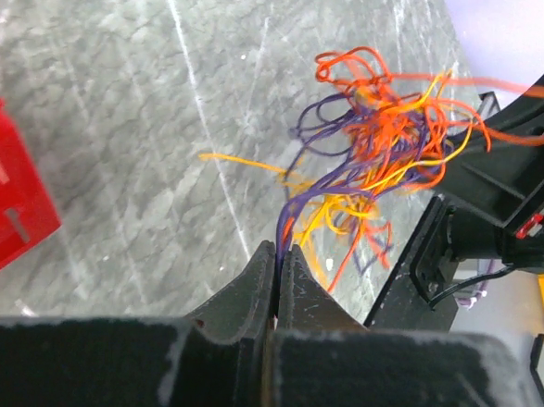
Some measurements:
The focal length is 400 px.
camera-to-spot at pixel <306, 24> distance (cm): 35.1
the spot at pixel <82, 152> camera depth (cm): 22.5
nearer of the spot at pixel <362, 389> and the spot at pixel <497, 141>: spot at pixel <362, 389>
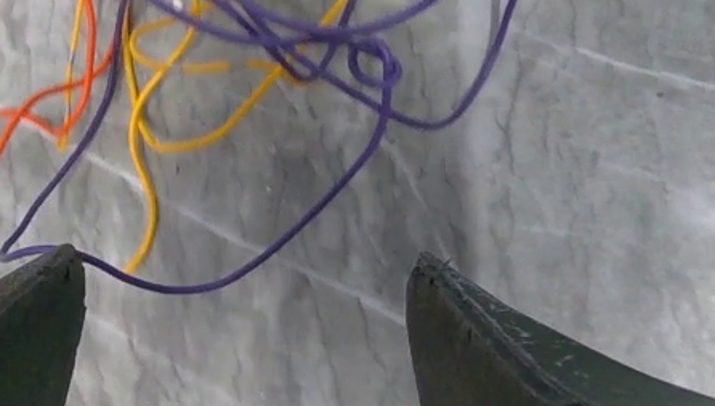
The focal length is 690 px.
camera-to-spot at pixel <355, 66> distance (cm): 17.5
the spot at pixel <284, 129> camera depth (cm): 17.8
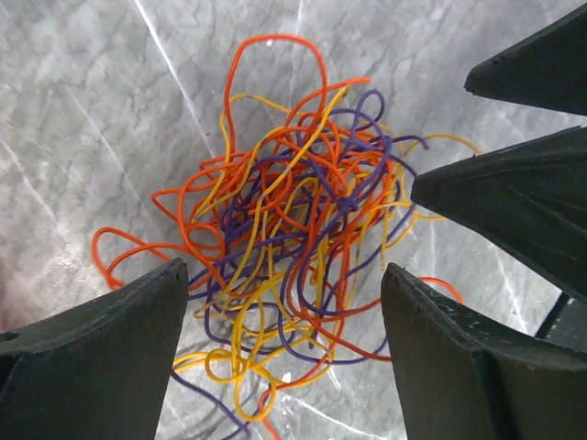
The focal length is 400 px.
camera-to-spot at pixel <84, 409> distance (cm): 7.8
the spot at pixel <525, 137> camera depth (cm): 24.8
